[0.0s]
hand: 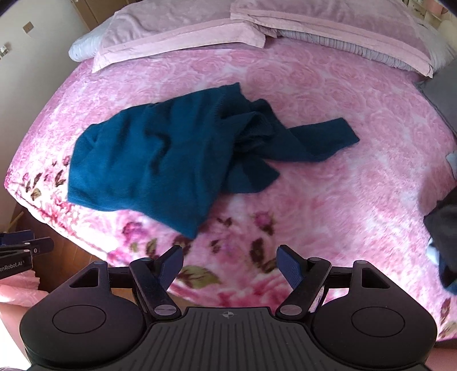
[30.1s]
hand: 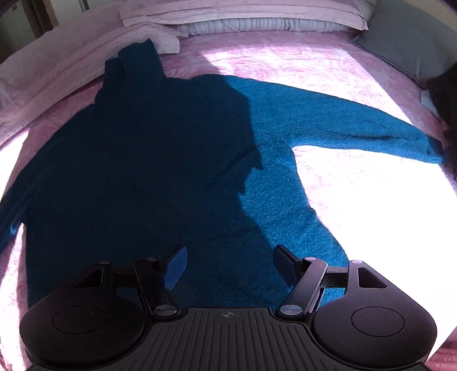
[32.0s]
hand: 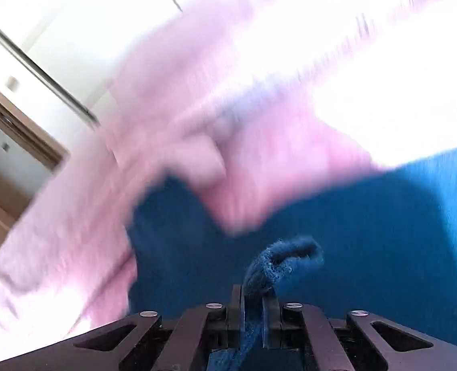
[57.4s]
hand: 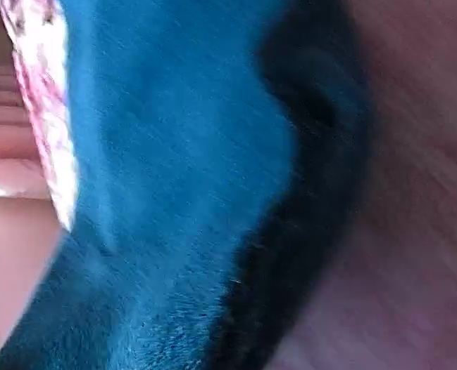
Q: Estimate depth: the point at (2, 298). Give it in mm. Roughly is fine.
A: 1125 mm.
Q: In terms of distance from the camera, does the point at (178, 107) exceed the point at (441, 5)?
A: Yes.
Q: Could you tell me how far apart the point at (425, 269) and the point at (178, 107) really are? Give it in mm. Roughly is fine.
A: 147 mm.
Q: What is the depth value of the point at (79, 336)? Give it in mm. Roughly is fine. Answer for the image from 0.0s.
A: 38 mm.
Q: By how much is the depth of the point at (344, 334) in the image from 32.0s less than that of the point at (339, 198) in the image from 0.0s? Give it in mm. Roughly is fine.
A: 308 mm.
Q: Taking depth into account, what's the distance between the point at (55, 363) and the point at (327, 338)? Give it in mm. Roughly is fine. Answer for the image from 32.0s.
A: 72 mm.
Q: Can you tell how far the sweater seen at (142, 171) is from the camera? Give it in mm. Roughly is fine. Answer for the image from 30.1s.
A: 255 mm.
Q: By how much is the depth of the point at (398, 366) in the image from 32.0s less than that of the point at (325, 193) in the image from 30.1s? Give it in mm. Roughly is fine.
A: 201 mm.
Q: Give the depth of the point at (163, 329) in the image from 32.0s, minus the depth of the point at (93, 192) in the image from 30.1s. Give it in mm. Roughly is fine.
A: -159 mm.
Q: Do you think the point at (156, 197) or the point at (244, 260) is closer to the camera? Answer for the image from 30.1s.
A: The point at (244, 260).
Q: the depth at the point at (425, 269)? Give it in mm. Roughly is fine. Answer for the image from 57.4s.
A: 202 mm.
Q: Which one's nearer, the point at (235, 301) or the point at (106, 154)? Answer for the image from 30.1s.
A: The point at (235, 301).
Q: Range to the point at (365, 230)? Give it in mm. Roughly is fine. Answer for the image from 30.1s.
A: 231 mm.
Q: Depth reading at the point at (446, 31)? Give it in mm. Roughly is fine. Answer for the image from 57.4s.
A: 198 mm.
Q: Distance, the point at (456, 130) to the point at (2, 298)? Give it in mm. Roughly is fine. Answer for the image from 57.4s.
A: 1152 mm.
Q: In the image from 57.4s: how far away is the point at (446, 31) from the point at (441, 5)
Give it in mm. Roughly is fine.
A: 13 mm.
